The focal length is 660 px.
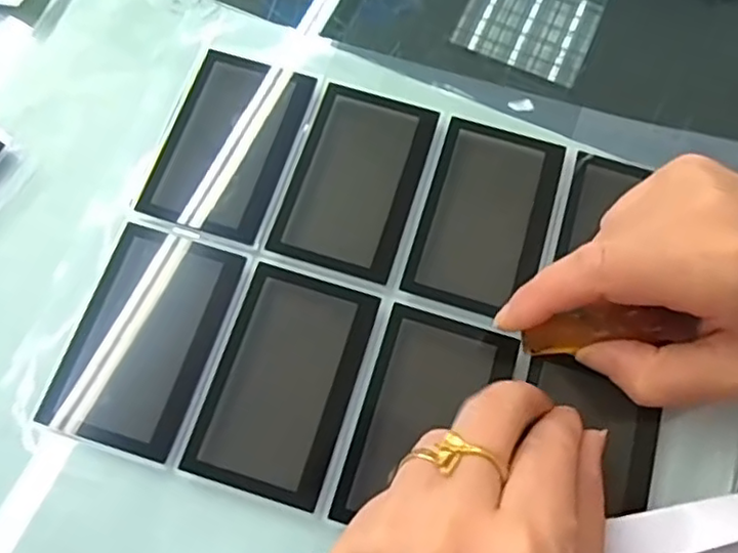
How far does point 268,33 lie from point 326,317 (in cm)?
14.2

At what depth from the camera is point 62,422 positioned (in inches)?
9.70

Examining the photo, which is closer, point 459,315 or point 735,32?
point 459,315

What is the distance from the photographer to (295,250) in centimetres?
27.2

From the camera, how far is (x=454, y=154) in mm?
298

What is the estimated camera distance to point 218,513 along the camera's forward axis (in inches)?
9.29

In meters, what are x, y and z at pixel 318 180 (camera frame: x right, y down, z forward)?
(-0.022, -0.041, 0.285)

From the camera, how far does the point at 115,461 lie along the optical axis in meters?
0.243

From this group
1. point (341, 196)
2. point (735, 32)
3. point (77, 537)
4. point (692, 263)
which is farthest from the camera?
point (735, 32)

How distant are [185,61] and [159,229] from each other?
0.086 m

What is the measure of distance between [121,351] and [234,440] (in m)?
0.057

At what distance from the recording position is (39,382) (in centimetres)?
25.1

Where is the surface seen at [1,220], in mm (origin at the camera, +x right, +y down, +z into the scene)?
(-155, -24, 279)

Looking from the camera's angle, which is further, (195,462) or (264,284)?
(264,284)

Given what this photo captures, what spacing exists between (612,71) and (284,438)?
381mm

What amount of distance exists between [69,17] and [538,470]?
292 millimetres

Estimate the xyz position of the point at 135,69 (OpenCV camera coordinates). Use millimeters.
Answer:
(-109, -97, 308)

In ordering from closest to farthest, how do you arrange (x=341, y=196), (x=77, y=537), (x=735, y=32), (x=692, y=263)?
(x=692, y=263) < (x=77, y=537) < (x=341, y=196) < (x=735, y=32)

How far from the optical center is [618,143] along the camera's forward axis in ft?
0.964

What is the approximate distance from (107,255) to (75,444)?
7.6 cm

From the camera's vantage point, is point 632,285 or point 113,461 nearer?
point 632,285

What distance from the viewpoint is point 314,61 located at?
304mm

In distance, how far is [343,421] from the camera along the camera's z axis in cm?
25.4
